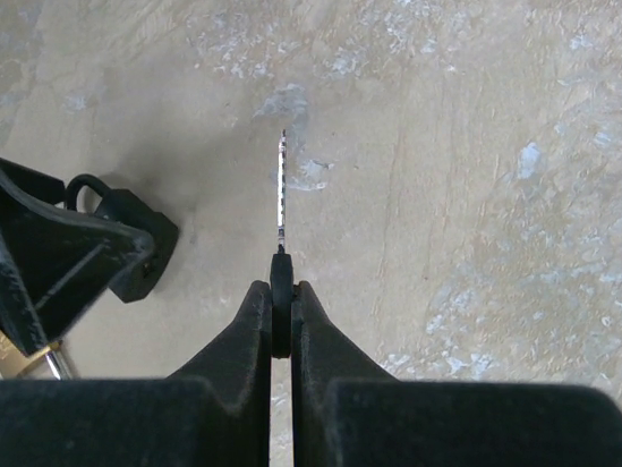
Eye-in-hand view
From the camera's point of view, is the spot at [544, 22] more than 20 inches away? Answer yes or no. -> no
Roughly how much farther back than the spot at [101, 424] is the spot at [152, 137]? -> 10.7 inches
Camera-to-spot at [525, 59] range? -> 8.7 inches
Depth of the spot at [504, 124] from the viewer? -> 8.9 inches
